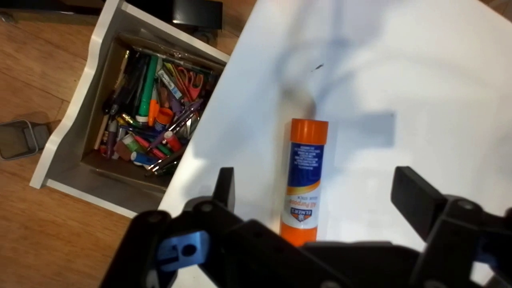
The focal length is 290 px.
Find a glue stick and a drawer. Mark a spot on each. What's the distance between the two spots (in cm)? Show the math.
Glue stick: pixel (308, 137), depth ≈ 21.0 cm
Drawer: pixel (61, 173), depth ≈ 50.6 cm
Offset across the image ≈ 37.9 cm
Depth offset = 50.6 − 21.0 = 29.6 cm
Straight-line distance = √(offset across the image² + depth offset²) = √(37.9² + 29.6²) = 48.1 cm
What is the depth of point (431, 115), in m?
0.240
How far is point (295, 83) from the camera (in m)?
0.225
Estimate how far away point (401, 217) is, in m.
0.252
